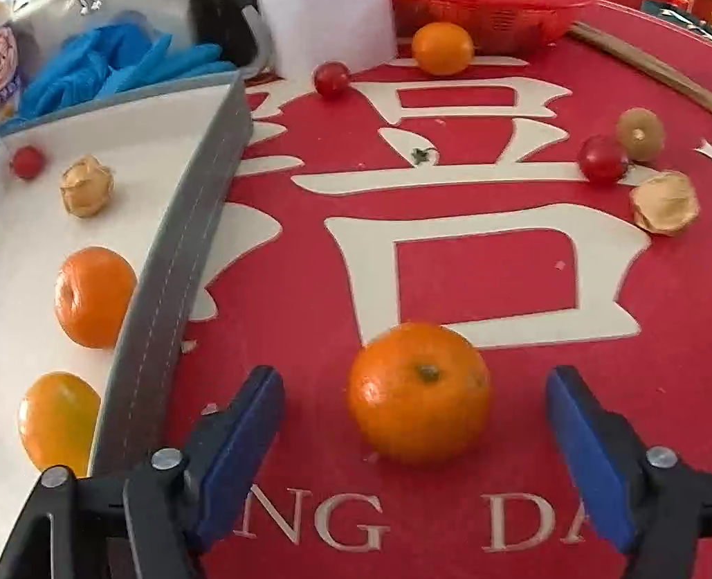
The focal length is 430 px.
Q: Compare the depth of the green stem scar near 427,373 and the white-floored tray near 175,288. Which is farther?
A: the white-floored tray
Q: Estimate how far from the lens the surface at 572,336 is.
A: approximately 12.9 cm
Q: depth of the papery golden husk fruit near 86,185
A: approximately 17.5 cm
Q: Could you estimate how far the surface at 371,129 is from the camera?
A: approximately 20.4 cm
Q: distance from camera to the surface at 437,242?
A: approximately 15.8 cm
